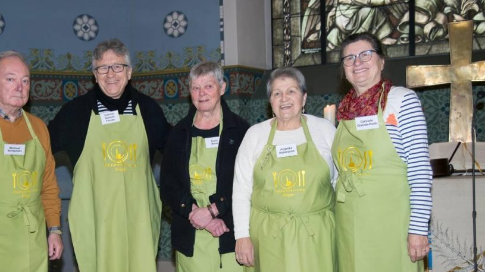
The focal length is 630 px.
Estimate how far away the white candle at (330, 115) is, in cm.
375.0
